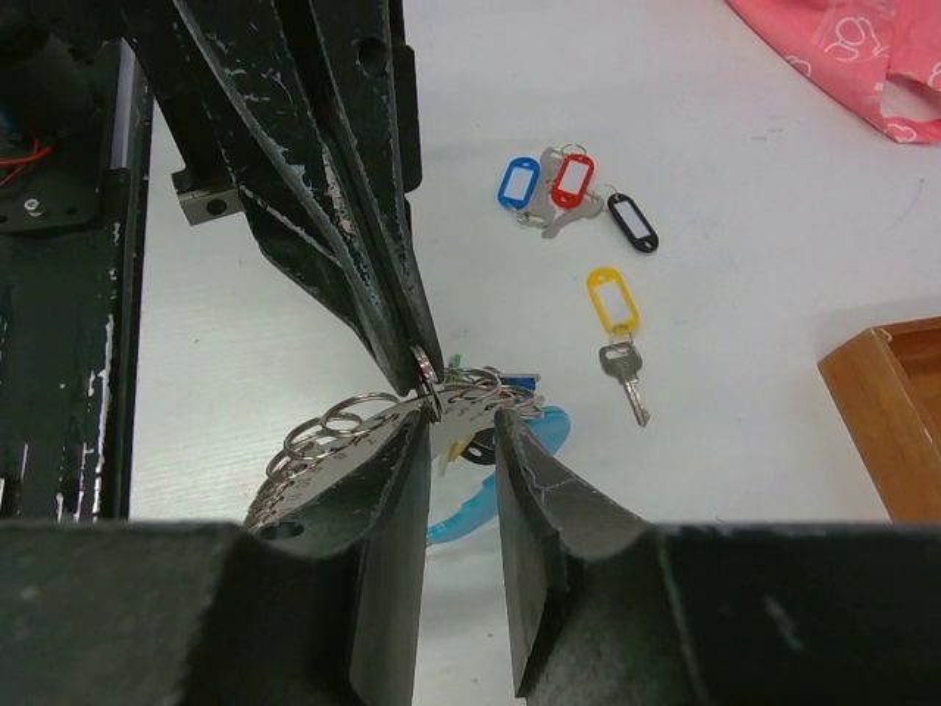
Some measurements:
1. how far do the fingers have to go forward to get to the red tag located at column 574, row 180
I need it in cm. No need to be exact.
Around 26 cm to go.
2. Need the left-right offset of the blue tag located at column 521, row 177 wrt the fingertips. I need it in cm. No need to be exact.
4 cm right.
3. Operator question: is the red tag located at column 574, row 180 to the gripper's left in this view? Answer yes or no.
no
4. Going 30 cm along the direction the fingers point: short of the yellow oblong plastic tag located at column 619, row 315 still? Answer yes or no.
no
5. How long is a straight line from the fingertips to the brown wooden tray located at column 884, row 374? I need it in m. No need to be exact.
The gap is 0.27 m.
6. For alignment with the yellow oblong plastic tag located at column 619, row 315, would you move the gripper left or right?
My answer: right.
